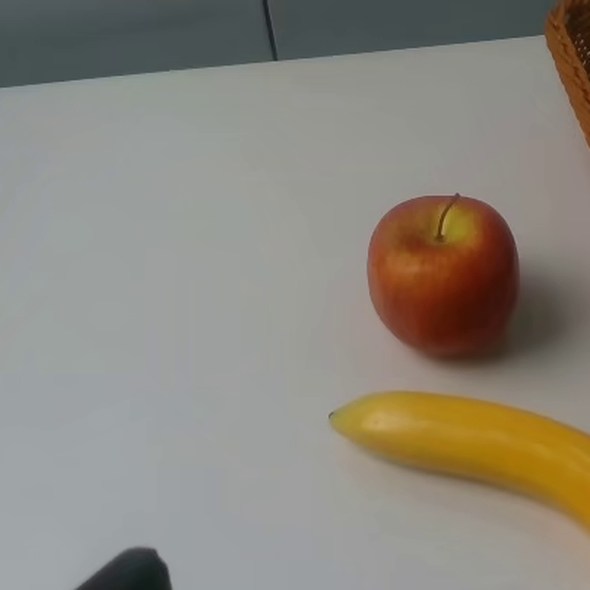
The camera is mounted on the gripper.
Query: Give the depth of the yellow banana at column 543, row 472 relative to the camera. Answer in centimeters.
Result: 40.8 cm.
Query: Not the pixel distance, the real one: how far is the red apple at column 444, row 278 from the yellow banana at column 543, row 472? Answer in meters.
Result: 0.104 m.
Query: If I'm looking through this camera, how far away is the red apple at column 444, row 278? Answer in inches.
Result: 16.9 in.
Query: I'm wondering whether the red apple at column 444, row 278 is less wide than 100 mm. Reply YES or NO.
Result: YES.
